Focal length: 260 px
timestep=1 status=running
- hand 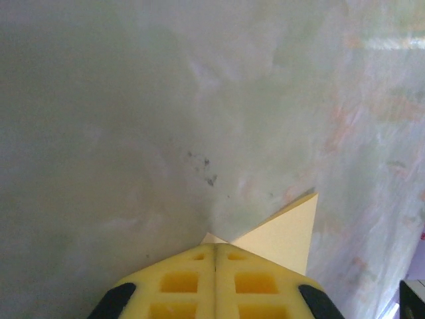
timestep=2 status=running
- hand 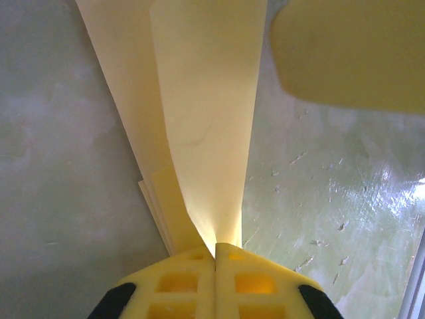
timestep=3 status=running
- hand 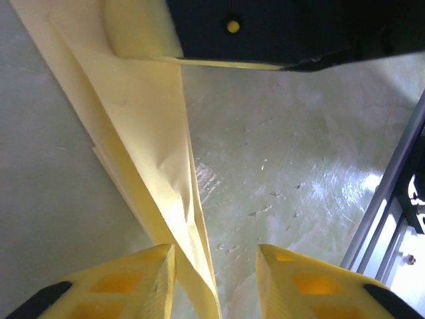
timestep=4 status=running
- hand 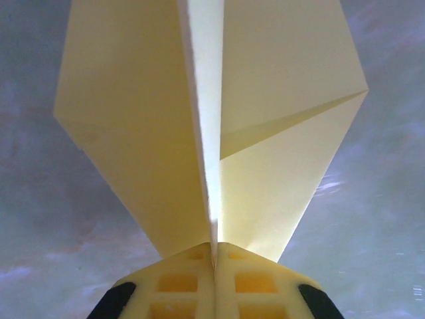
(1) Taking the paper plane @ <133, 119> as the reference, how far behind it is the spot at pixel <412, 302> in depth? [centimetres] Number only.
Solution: 4.7
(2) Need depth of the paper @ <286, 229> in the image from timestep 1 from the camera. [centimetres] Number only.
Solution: 12.7
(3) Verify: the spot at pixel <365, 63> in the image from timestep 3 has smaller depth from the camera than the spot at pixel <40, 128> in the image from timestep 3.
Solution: No
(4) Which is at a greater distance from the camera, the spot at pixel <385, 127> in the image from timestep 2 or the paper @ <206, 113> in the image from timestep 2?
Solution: spot at pixel <385, 127> in the image from timestep 2
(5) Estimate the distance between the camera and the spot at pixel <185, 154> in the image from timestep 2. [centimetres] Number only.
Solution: 9.2
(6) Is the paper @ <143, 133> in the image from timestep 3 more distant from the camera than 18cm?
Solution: No
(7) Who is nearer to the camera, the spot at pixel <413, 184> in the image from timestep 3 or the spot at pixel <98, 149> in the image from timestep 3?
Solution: spot at pixel <98, 149> in the image from timestep 3
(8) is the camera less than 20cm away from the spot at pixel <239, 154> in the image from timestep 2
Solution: Yes
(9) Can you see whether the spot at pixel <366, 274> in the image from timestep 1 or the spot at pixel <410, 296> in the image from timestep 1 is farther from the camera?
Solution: spot at pixel <366, 274> in the image from timestep 1
